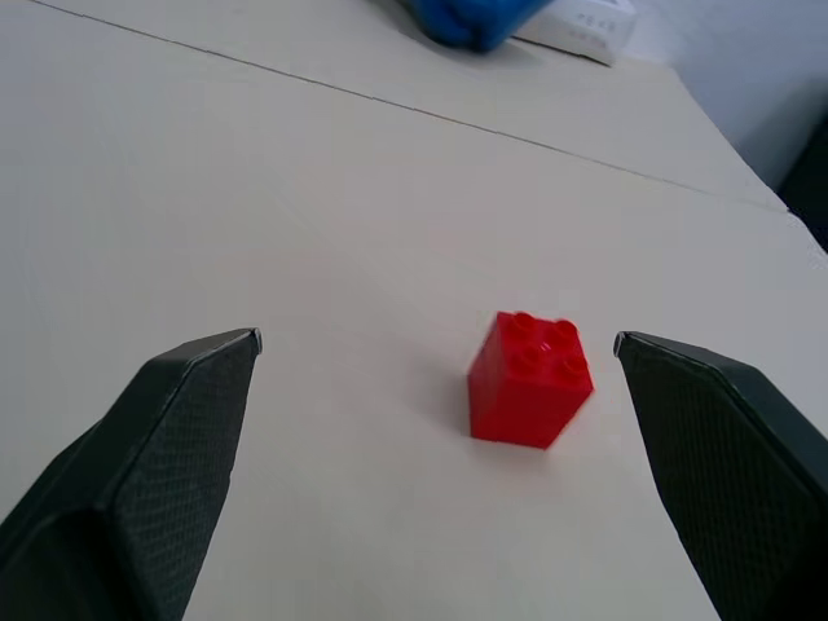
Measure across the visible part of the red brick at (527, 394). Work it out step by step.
True span ~ 4.6 cm
Edges: (520, 444), (540, 319)
Apparent span = sqrt((540 - 520)**2 + (444 - 319)**2) = 127 px
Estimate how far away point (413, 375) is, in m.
0.201
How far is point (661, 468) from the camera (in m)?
0.084
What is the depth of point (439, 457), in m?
0.176
